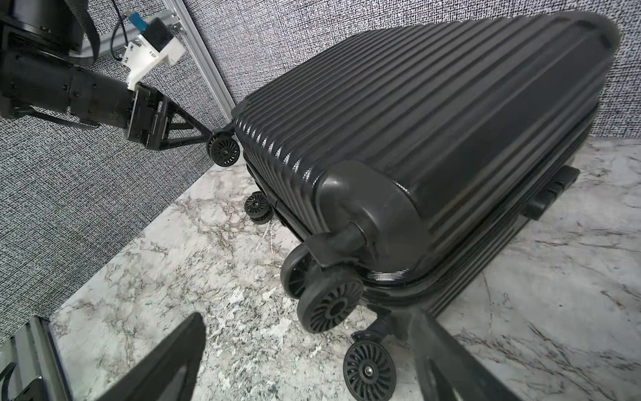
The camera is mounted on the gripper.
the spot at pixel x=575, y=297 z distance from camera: 11.0 inches
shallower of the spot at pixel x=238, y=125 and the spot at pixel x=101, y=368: the spot at pixel x=238, y=125
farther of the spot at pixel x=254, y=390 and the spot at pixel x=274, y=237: the spot at pixel x=274, y=237
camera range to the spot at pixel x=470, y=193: 6.1 inches
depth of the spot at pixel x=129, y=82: 11.2 inches
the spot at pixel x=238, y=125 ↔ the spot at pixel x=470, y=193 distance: 11.6 inches
